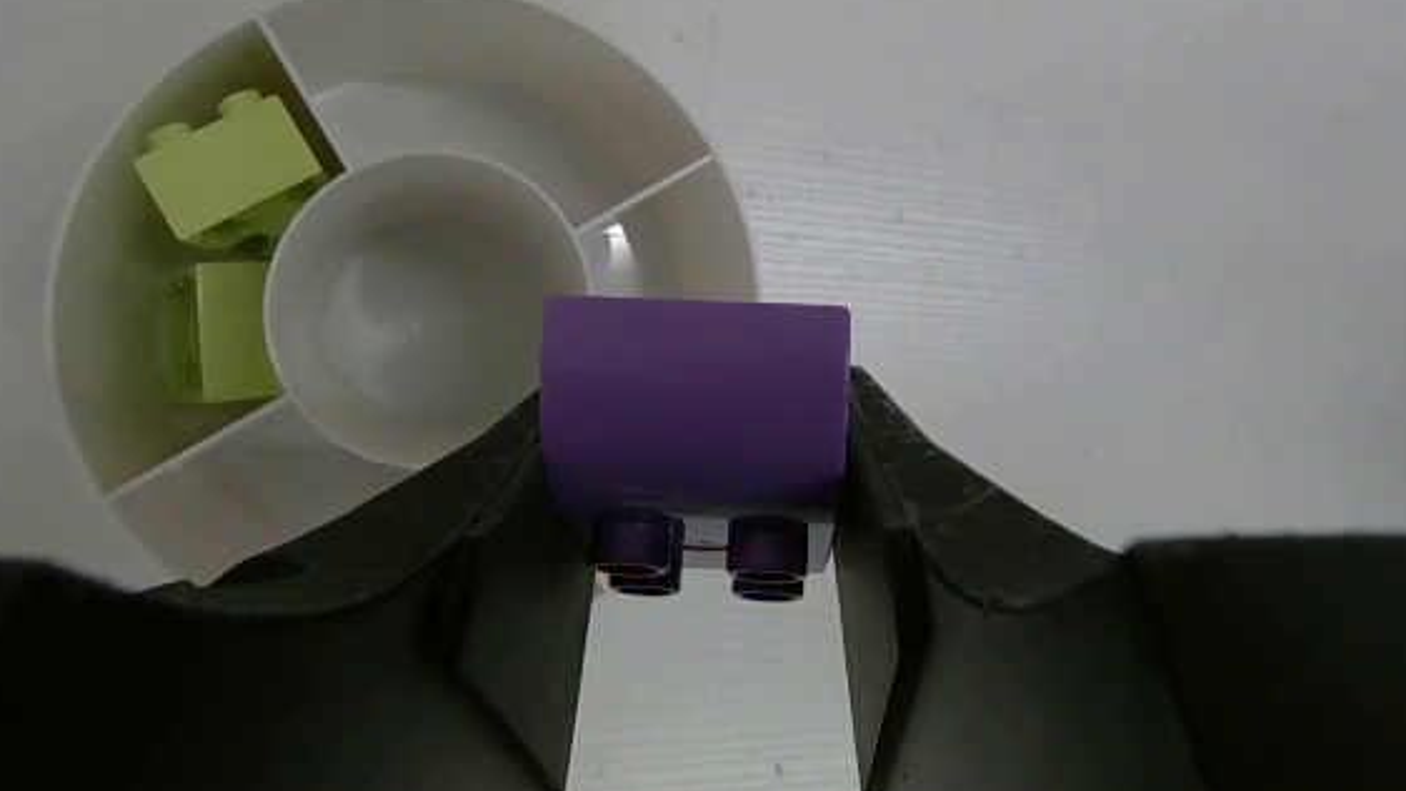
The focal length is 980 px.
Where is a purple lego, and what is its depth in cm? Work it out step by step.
Location: (696, 411)
Edges: (544, 441), (844, 450)
Size in pixels = sqrt((844 - 544)^2 + (450 - 441)^2) = 300 px
Actual size ≈ 3.3 cm
Distance = focal length * actual size / size in pixels = 980 * 3.3 / 300 = 10.8 cm
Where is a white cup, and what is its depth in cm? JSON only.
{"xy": [419, 269], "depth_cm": 28.2}
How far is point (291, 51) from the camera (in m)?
0.227
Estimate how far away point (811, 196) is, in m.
0.346
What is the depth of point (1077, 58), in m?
0.384
